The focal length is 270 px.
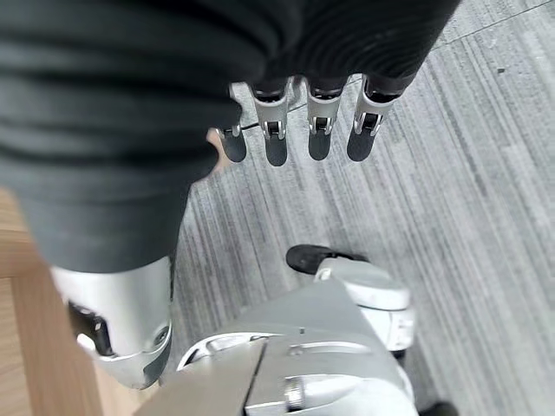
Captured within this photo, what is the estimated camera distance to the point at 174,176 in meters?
0.062

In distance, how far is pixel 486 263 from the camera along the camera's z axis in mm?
539

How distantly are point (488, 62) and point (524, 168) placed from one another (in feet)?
0.768

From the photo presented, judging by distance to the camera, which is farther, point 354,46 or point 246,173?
point 246,173

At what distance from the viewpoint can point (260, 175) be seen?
2.245ft

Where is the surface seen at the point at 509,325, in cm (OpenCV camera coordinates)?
(46.8, 20.1, 52.0)

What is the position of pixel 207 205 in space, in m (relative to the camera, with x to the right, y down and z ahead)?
(-0.151, -0.039, 0.719)

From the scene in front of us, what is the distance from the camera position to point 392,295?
0.294m

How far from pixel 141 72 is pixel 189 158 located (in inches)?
0.83

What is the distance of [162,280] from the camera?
82 millimetres

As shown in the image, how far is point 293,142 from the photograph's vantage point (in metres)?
0.666

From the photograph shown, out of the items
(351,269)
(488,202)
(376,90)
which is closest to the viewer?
(376,90)

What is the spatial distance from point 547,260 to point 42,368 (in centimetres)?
117.6

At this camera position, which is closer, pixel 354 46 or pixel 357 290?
pixel 354 46

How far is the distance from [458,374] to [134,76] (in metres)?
0.711

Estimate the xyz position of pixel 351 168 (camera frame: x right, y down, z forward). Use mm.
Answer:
(198, -119, 623)

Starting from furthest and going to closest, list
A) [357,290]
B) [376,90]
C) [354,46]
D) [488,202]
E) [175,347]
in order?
[175,347], [488,202], [357,290], [376,90], [354,46]

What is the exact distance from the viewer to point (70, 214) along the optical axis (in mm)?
57

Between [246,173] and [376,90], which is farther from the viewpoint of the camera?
[246,173]

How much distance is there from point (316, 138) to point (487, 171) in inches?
22.01

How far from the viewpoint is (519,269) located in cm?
52.4

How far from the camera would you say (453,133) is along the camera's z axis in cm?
57.4

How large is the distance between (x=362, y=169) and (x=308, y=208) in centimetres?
14.9
